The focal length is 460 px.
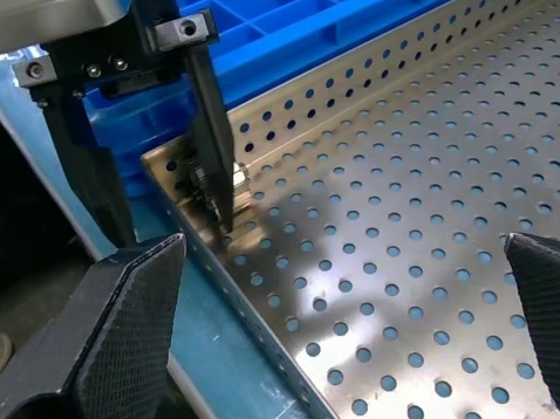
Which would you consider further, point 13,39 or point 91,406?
point 13,39

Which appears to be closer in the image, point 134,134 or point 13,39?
point 13,39

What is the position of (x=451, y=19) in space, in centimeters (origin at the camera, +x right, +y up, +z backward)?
(11.7, 13.0, -30.9)

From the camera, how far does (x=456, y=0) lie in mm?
299

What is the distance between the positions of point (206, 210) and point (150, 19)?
0.105 metres

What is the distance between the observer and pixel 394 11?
0.291 meters

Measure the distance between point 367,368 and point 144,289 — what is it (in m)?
0.134

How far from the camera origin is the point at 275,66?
0.853 feet

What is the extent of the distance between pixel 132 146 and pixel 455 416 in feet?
0.637

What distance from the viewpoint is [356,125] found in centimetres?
28.4

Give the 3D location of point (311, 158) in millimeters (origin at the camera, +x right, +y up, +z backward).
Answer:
(18, 30, -268)

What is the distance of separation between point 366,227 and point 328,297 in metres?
0.044

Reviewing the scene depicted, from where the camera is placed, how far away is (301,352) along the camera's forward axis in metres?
0.195

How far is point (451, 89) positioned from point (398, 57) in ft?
0.133

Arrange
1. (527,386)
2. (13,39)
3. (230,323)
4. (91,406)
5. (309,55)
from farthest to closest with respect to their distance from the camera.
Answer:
(309,55)
(230,323)
(527,386)
(13,39)
(91,406)

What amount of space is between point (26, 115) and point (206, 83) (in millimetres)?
223

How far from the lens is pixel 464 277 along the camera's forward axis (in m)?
0.211

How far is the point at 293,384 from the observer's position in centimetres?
19.6

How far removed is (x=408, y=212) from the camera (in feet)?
0.779

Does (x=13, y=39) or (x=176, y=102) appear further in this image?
(x=176, y=102)

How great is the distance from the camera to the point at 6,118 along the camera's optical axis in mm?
347

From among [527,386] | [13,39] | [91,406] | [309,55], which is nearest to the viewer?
[91,406]

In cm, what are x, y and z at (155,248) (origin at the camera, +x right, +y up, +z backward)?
(-2.4, -0.8, -9.0)
